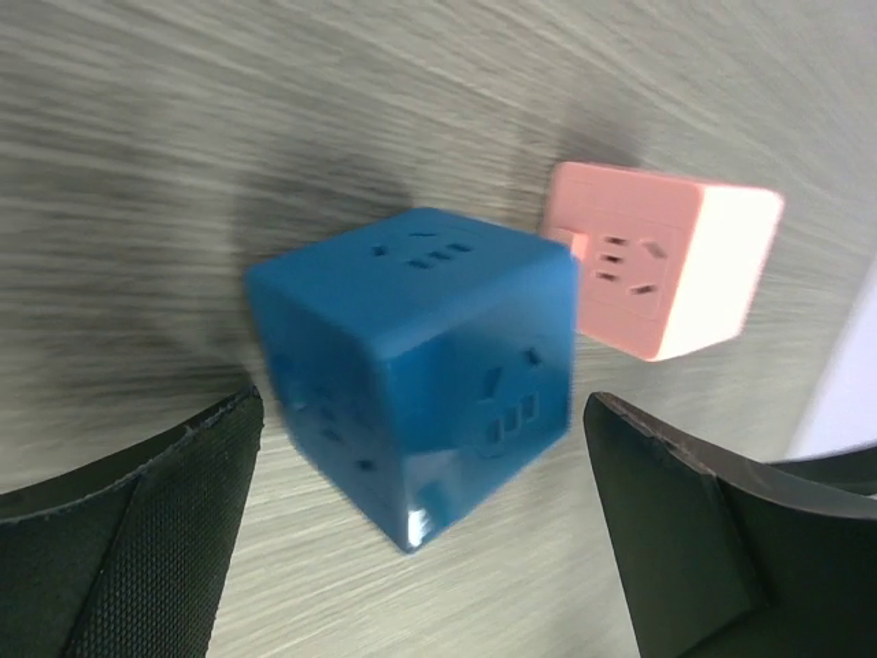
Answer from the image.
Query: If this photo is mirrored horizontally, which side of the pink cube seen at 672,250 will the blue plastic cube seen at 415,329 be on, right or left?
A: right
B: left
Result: A
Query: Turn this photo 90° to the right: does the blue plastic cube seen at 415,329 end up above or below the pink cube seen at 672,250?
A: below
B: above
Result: B
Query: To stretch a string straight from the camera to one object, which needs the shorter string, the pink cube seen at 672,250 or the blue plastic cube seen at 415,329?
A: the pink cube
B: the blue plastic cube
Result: B
